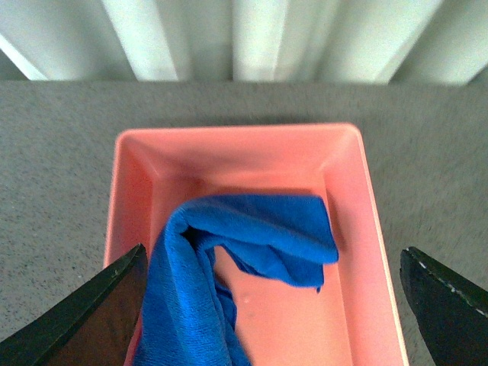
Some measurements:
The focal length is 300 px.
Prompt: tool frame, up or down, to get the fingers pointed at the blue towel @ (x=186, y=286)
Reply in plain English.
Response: To aim directly at the blue towel @ (x=186, y=286), the end effector must shift, in its own frame, down.

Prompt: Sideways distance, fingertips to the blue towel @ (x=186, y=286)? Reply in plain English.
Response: The left/right displacement of the blue towel @ (x=186, y=286) relative to the tool tip is 2.4 in left.

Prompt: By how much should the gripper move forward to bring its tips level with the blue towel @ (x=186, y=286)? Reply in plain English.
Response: The forward distance from the fingertips along the gripper's pointing direction to the blue towel @ (x=186, y=286) is 4.4 in.

